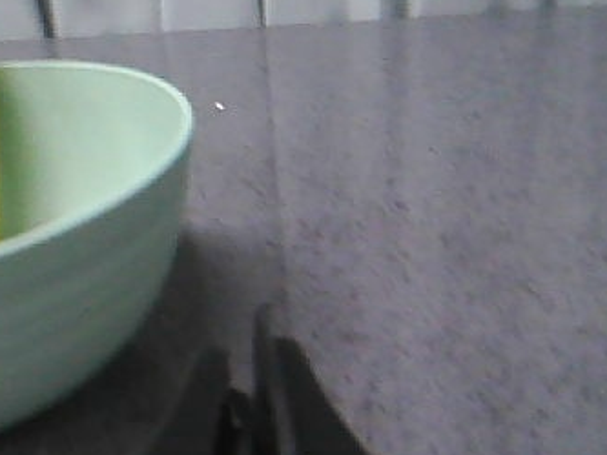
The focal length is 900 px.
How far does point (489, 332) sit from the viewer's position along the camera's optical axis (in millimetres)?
353

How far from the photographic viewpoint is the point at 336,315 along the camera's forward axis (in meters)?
0.369

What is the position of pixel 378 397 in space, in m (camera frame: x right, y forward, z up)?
(0.026, 0.321, -0.059)

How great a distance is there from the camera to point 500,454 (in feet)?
0.967

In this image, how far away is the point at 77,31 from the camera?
0.794 meters

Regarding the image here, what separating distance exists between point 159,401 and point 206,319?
0.054 meters

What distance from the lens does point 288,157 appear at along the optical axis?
517mm

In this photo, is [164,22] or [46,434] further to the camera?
[164,22]

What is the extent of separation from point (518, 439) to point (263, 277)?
5.44 inches

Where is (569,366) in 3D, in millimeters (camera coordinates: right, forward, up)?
(94, 332, -49)

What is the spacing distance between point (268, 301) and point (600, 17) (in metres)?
0.469

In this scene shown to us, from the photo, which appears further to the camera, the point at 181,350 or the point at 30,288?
the point at 181,350

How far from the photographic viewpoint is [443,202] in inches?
17.79

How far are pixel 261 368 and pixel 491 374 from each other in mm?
237

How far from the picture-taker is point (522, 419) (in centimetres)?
30.8

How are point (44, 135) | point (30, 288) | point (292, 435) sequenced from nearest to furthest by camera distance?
point (292, 435)
point (30, 288)
point (44, 135)

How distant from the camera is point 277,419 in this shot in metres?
0.093

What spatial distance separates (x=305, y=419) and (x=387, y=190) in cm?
38.0

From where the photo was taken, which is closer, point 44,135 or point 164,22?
point 44,135

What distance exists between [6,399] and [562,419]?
178mm

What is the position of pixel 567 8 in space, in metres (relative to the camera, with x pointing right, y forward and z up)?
(0.218, 0.756, 0.182)

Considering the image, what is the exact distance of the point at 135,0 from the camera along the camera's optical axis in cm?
78.4

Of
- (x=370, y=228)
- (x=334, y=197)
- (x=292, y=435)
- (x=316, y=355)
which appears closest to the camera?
(x=292, y=435)
